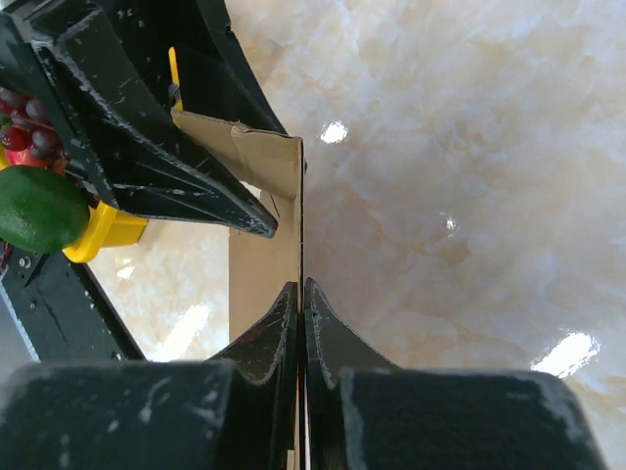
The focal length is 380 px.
**Distance, the point at (158, 48) to the point at (23, 27)? Measure in m. Leave out the unit.**
0.063

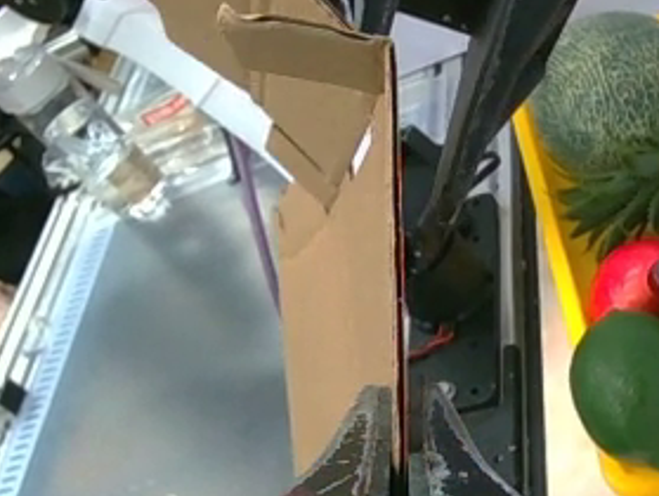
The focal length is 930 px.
**Distance, the point at (513, 194) to the point at (235, 459)? Measure in m. Leave out the unit.**
0.300

